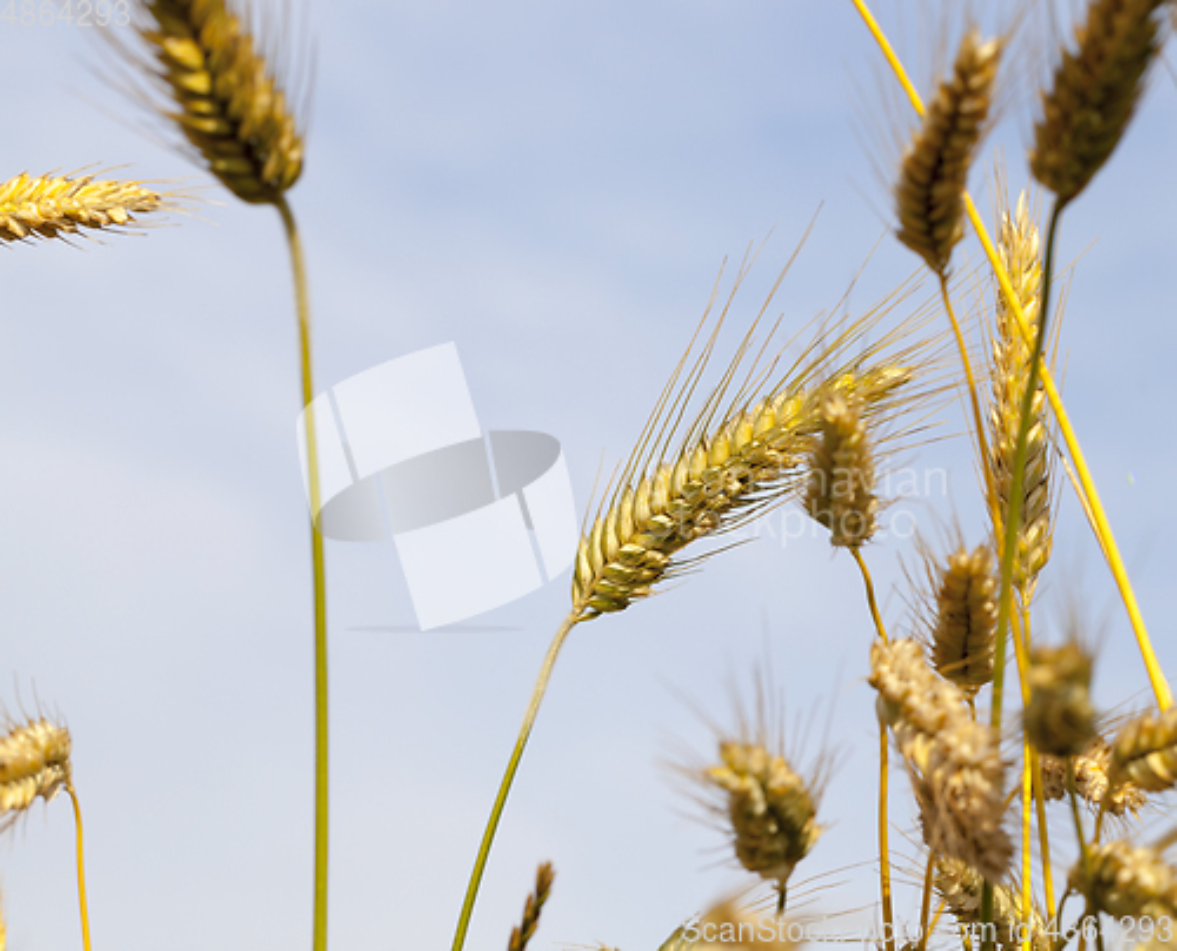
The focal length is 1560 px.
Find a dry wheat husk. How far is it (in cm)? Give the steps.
Location: (1011, 401)
Edge pixels: (1020, 198), (1025, 603)
Size in pixels = √((1025 − 1020)² + (603 − 198)²) = 405 px
True size ≈ 9.8 cm
Distance = focal length × true size / size in pixels = 1560 × 9.8 / 405 = 37.7 cm
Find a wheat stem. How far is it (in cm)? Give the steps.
Location: (1020, 464)
Edge pixels: (996, 728), (1058, 201)
Size in pixels = √((1058 − 996)² + (728 − 201)²) = 531 px
True size ≈ 9.2 cm
Distance = focal length × true size / size in pixels = 1560 × 9.2 / 531 = 27.0 cm
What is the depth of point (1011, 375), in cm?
37.8
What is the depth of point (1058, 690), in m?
0.264
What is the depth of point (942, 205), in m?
0.281
